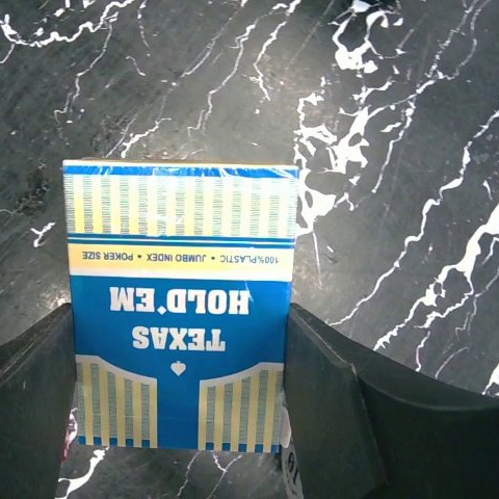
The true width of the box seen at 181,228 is 2.5 in.
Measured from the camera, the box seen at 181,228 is 4.9 in away.
